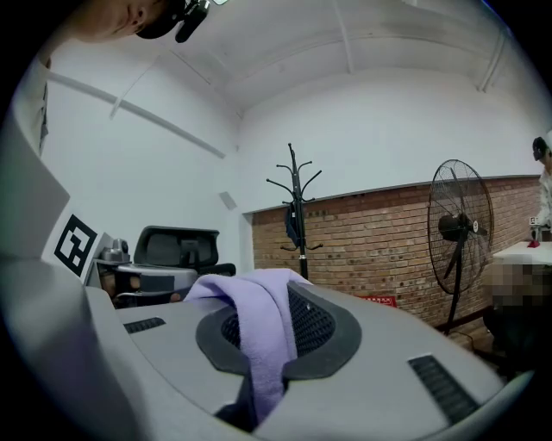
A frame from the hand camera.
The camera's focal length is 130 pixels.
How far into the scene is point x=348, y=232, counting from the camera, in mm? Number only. 1055
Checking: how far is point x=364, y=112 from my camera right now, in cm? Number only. 93.6
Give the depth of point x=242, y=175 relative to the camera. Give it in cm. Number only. 150.7
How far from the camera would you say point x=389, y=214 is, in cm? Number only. 91.0
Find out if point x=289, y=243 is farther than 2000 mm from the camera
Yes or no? no
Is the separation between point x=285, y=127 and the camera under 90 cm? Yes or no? no
